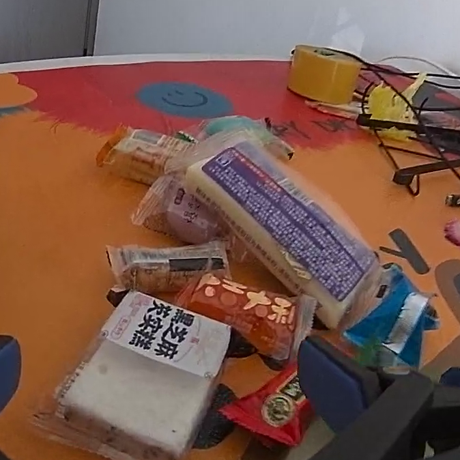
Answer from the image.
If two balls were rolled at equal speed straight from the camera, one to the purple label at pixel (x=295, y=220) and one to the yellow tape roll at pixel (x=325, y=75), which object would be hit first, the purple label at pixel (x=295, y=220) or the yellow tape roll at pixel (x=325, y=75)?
the purple label
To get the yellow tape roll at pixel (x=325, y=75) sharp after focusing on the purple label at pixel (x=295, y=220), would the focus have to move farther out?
yes
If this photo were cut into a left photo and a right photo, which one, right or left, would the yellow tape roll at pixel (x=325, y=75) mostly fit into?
right
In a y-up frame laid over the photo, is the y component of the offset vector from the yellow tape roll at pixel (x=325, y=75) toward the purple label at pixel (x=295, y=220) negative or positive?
negative
